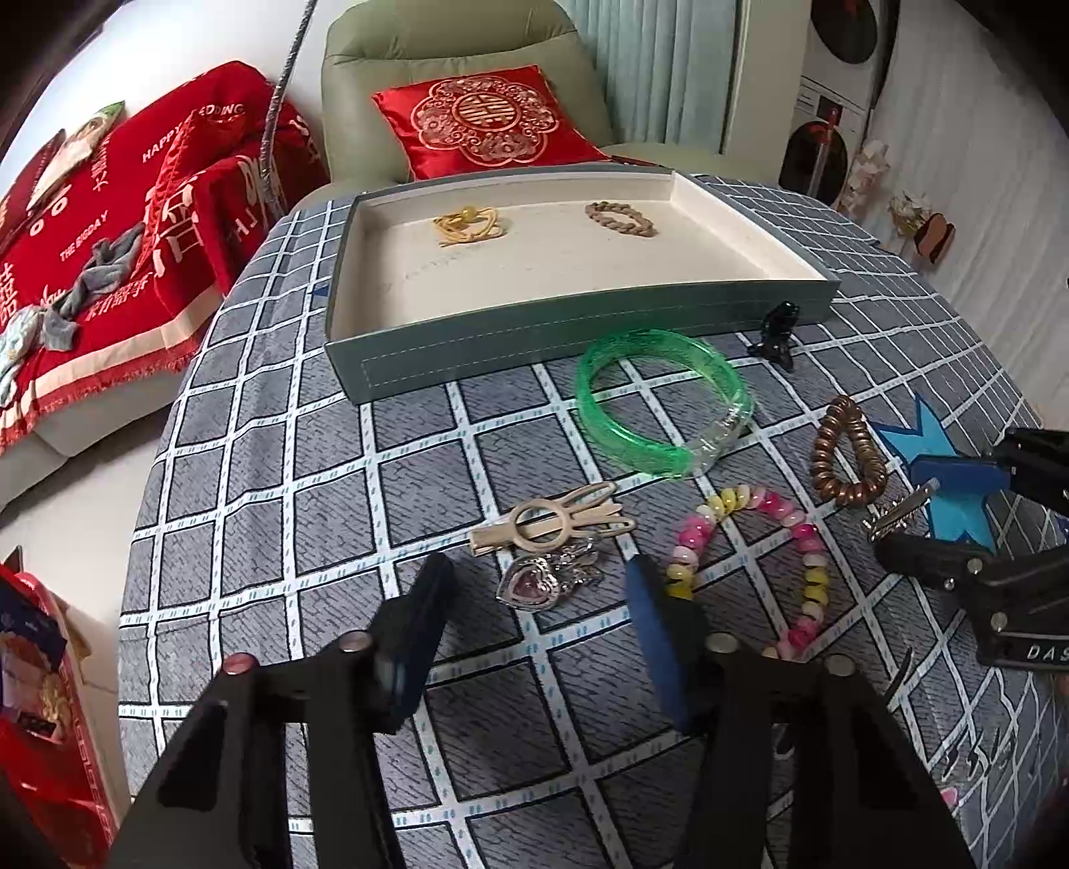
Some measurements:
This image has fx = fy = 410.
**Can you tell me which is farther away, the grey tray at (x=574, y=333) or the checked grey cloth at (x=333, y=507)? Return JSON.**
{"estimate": "grey tray"}

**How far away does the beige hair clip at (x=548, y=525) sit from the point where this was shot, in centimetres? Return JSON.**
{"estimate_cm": 13.4}

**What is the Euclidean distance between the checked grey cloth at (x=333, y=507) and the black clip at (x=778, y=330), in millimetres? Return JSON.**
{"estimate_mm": 220}

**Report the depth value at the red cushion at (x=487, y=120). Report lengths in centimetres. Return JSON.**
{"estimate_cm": 63.0}

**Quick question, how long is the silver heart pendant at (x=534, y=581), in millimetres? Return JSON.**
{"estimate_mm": 32}

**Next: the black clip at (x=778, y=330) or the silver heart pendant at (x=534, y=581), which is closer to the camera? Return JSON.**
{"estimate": "silver heart pendant"}

